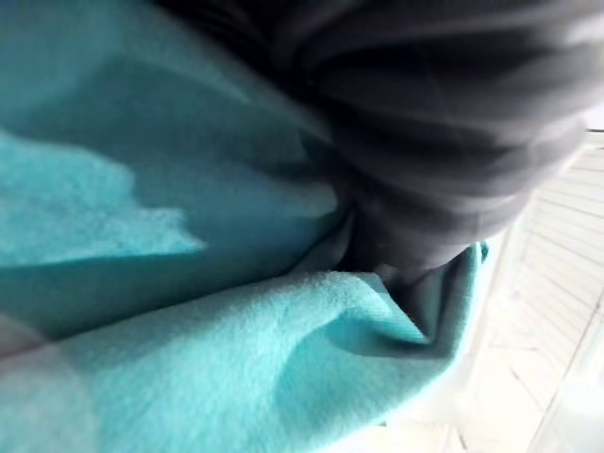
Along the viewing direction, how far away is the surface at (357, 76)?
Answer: That's 2.4 in.
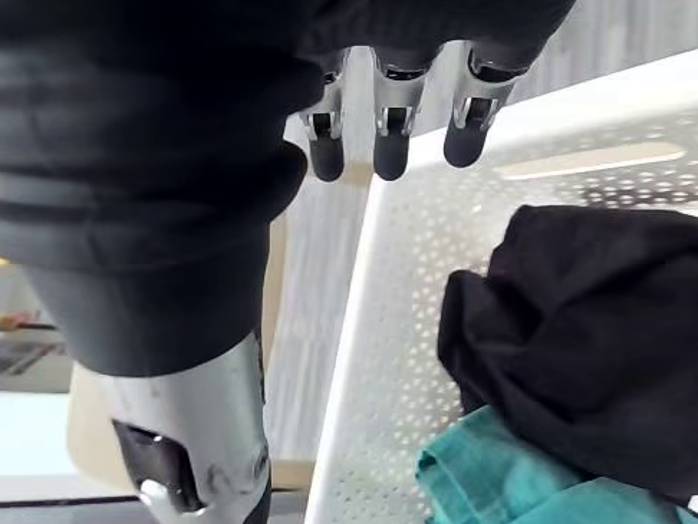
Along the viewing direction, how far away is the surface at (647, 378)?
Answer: That's 8.9 in.
